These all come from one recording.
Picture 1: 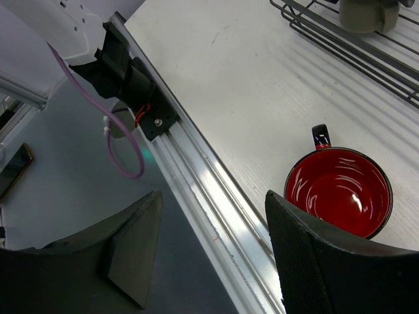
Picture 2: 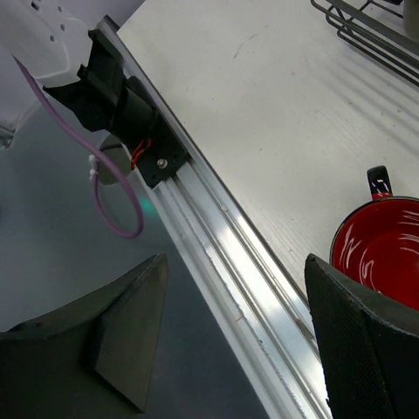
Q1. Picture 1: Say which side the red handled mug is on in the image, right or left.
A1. Right

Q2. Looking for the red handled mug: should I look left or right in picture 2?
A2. Right

